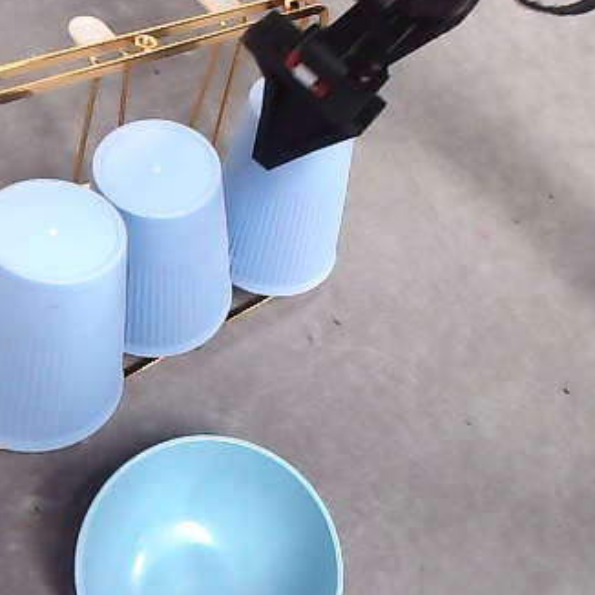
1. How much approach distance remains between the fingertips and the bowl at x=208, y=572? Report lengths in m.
0.237 m
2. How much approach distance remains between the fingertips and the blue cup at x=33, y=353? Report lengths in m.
0.211 m
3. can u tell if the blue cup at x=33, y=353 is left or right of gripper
left
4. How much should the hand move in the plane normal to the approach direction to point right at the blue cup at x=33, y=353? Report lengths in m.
left by 0.114 m, down by 0.073 m
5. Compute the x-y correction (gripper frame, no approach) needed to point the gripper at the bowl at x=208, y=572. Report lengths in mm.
left by 50 mm, down by 206 mm
